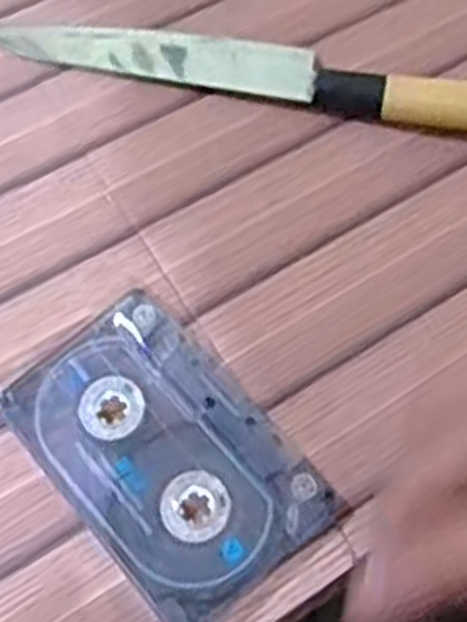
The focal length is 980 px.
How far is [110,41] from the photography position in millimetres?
410

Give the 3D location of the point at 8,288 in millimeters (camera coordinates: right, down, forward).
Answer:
(-83, -9, 367)

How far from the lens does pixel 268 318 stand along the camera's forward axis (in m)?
0.359

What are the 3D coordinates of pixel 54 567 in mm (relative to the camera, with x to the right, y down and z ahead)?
(-55, 77, 321)

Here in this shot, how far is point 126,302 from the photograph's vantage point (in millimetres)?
351

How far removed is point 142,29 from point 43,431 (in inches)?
7.15

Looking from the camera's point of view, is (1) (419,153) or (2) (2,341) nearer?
(2) (2,341)

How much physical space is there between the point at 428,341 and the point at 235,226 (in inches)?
3.27

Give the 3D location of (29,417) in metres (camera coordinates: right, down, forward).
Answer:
(-0.067, 0.033, 0.334)

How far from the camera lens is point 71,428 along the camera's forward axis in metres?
0.334

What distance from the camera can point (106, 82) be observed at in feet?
1.322

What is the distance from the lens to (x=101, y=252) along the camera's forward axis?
37.2 centimetres

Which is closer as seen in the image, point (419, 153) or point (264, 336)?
point (264, 336)

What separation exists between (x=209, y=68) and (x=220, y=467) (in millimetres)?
170

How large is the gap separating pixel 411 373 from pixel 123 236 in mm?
118

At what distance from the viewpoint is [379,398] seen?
346 millimetres

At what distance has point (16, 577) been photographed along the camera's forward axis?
1.051ft

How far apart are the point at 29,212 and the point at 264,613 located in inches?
6.62

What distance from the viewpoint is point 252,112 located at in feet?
1.298

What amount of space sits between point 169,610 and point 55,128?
18.9 centimetres
